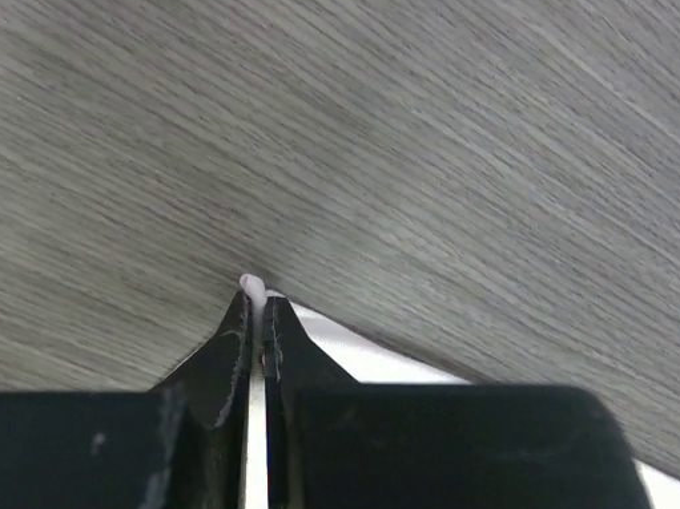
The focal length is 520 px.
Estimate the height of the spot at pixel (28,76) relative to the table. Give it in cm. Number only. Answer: 0
